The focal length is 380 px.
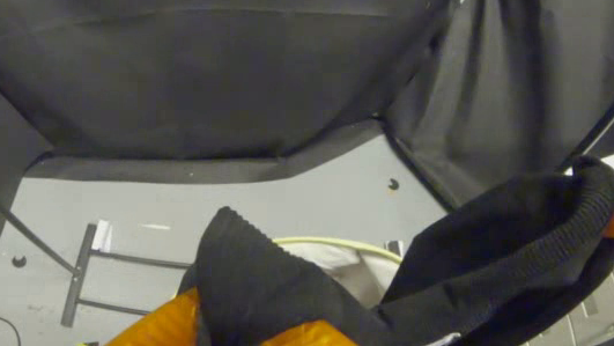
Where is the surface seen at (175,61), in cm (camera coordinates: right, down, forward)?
(-31.8, -30.4, 81.7)

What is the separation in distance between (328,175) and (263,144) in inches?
9.73

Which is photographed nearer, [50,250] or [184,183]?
[50,250]

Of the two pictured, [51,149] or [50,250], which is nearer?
[50,250]

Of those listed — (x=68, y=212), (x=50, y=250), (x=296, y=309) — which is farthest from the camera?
(x=68, y=212)

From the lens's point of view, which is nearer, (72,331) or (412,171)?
(72,331)

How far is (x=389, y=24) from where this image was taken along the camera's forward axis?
893 mm

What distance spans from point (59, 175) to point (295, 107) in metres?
0.809

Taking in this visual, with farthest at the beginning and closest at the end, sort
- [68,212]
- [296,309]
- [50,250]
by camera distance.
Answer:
[68,212] → [50,250] → [296,309]

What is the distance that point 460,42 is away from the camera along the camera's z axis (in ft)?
3.217

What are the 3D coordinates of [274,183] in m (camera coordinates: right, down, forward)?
(-0.101, 0.038, 1.169)

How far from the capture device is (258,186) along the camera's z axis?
115.2cm

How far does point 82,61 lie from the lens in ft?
2.406

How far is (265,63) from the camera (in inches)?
35.39

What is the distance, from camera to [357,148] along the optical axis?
1.313 metres

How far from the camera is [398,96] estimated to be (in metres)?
1.199

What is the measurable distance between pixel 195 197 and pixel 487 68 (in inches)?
39.12

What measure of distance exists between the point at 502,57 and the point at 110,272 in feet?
4.301

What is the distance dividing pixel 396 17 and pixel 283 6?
0.315 meters

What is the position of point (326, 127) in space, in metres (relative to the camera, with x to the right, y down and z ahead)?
(0.066, -0.166, 1.209)

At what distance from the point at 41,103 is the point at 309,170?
2.822ft

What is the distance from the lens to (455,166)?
1.249 m

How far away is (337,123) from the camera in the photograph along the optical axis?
121.1 cm
